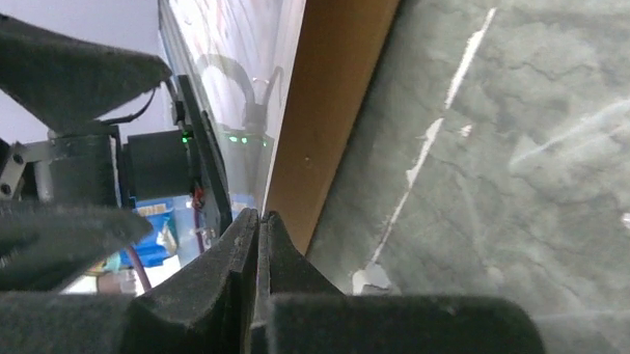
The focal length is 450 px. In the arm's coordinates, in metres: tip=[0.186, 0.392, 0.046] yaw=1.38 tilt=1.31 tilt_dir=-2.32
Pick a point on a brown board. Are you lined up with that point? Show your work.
Brown board: pixel (354, 49)
Where the gripper would land if it went straight down: (348, 205)
Offset right in the picture: about 0.017 m
Offset up in the picture: about 0.055 m
Picture right, in the arm's axes = (cos(yaw), sin(yaw)) = (cos(1.38), sin(1.38)) = (0.190, 0.982)
Picture up, in the arm's axes = (-sin(yaw), cos(yaw)) = (-0.982, 0.190)
Move = offset right * picture right + offset up * picture up = 0.017 * (0.190, 0.982) + 0.055 * (-0.982, 0.190) = (-0.051, 0.027) m
Goal = tip + move = (0.186, 0.392) + (-0.051, 0.027) = (0.135, 0.419) m
Length of the move = sqrt((-0.051)^2 + 0.027^2) = 0.058 m
Lined up (within 0.02 m)? 0.058 >= 0.02, so no
